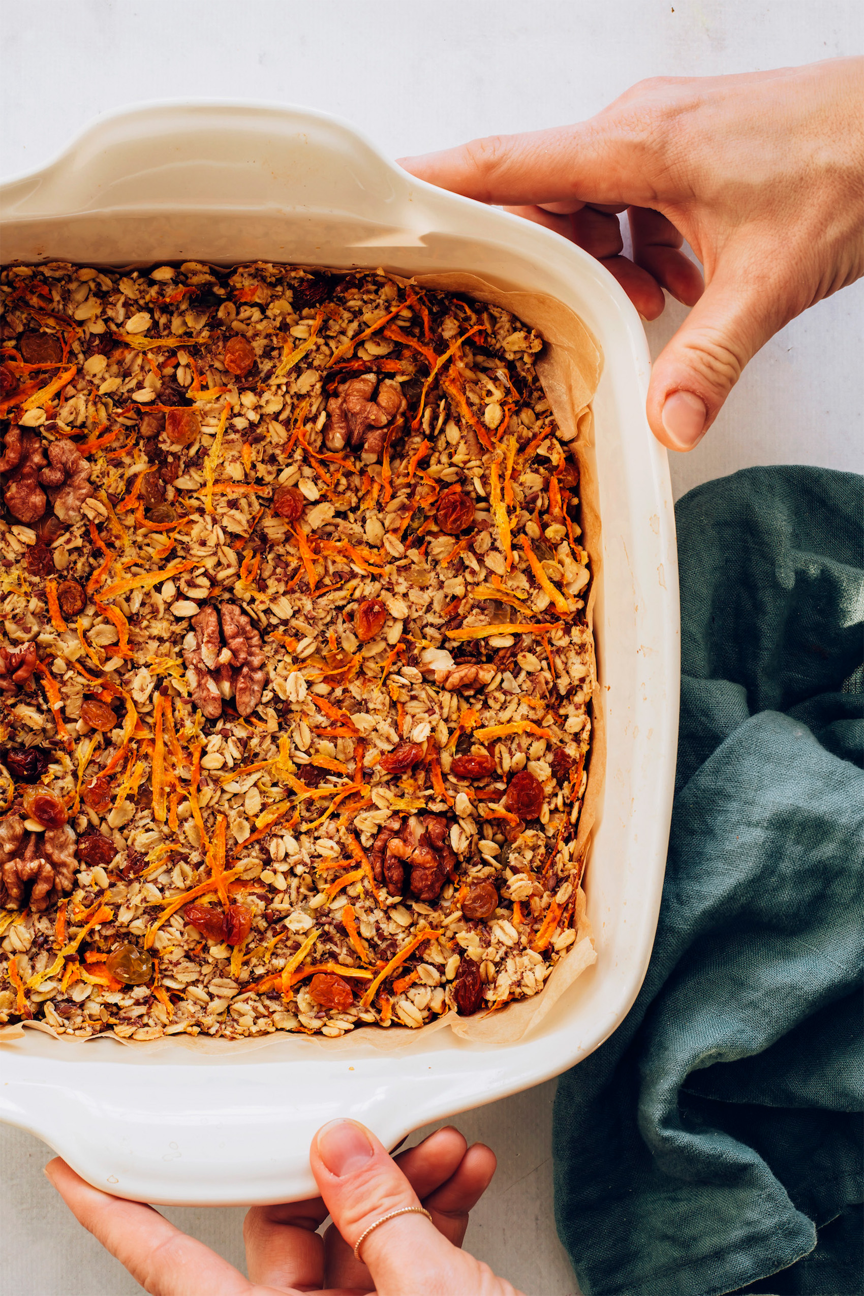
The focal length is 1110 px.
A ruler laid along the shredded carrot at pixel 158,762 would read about 3 centimetres.
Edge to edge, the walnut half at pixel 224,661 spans 2 centimetres.
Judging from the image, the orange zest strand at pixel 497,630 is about 3 centimetres long.
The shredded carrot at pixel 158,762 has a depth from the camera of 30 centimetres.
